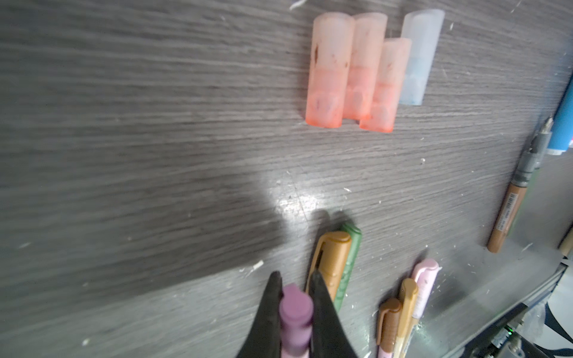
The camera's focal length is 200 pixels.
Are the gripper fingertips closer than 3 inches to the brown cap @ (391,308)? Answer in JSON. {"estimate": false}
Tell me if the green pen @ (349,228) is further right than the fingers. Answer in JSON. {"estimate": true}
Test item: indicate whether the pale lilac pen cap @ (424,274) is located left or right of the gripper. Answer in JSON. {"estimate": "right"}
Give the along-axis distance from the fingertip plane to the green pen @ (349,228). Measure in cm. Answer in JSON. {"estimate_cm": 2.6}
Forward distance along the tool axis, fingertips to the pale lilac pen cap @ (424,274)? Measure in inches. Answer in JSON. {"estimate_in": 2.0}
